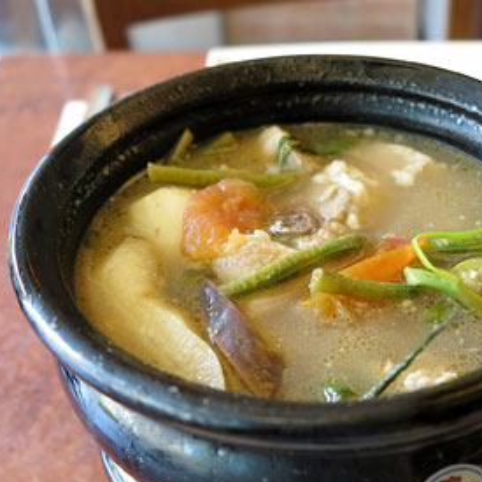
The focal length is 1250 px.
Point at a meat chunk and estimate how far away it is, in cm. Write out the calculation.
Position in the image: (339, 200)
Endpoints: (316, 244), (353, 167)
Span in pixels = √((353 − 316)² + (244 − 167)²) = 85 px
Actual span ≈ 3.6 cm
Depth = focal length × actual span / span in pixels = 1250 × 3.6 / 85 = 52.9 cm
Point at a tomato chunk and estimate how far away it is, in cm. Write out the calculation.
Position in the image: (219, 216)
Endpoints: (183, 249), (255, 186)
Span in pixels = √((255 − 183)² + (249 − 186)²) = 96 px
Actual span ≈ 3.9 cm
Depth = focal length × actual span / span in pixels = 1250 × 3.9 / 96 = 50.8 cm
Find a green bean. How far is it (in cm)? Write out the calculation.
Position in the image: (214, 176)
Endpoints: (148, 174), (297, 179)
Span in pixels = √((297 − 148)² + (179 − 174)²) = 149 px
Actual span ≈ 6.1 cm
Depth = focal length × actual span / span in pixels = 1250 × 6.1 / 149 = 51.2 cm
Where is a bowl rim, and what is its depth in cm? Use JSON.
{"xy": [288, 412], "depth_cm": 37.5}
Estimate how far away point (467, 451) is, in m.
0.400
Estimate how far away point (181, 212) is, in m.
0.506
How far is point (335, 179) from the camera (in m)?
0.529
